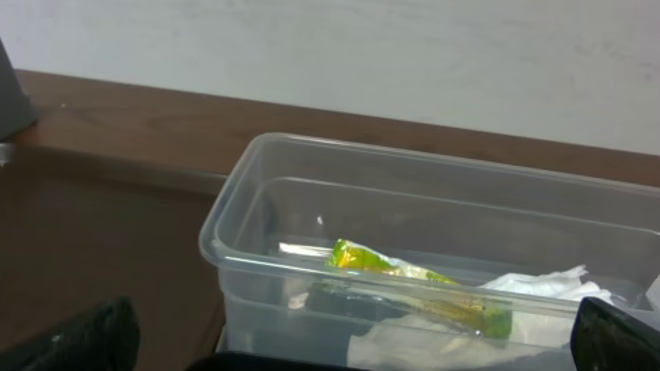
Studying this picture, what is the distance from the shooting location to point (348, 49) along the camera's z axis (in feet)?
1.886

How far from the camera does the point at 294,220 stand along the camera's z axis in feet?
1.114

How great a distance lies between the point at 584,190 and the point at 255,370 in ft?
0.813

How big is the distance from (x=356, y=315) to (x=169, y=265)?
0.175 metres

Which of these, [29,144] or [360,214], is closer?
[360,214]

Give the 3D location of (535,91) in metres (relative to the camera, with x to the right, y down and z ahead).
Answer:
(0.279, -0.127, 0.581)

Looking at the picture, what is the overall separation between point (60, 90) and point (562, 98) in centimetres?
66.9

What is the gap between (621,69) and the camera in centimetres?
55.4

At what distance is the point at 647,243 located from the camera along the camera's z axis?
1.029ft

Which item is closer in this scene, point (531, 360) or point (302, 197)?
point (531, 360)

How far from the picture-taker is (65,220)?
36.6cm

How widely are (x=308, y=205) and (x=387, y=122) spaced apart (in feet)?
0.984

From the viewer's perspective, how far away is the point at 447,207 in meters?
0.323

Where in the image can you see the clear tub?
[231, 224]

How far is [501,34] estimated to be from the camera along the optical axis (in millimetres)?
546

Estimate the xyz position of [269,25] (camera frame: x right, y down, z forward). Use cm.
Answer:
(-7.8, -20.8, 56.8)

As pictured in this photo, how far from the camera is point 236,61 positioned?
0.597 m

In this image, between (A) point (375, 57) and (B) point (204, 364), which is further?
(A) point (375, 57)
